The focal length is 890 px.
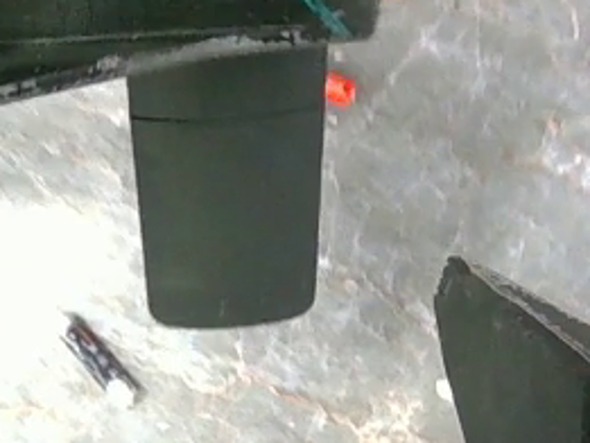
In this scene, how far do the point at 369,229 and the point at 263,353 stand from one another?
0.064 meters

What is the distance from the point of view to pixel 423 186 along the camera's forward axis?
1.156 ft

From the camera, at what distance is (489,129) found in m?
0.353

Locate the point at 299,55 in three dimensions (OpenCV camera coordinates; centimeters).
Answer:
(0.1, -3.1, 16.4)

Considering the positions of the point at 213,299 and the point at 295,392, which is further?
the point at 295,392

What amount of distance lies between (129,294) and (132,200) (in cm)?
3.8

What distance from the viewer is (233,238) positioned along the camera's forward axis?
7.26 inches

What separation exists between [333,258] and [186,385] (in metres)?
0.076

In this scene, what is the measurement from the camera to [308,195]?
0.617 ft

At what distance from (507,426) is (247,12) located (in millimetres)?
75

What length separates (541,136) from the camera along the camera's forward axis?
352 millimetres

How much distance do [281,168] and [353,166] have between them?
178 millimetres

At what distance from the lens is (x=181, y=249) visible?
0.606ft

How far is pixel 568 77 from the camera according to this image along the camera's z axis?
1.160 feet

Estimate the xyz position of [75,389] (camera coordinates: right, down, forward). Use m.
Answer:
(-0.088, 0.067, 0.350)

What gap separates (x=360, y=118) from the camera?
0.355 metres

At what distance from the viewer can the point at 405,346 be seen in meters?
0.348

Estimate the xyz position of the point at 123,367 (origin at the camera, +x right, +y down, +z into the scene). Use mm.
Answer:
(-69, 58, 350)

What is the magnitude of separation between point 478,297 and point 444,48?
0.238 m

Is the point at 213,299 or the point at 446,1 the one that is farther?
the point at 446,1
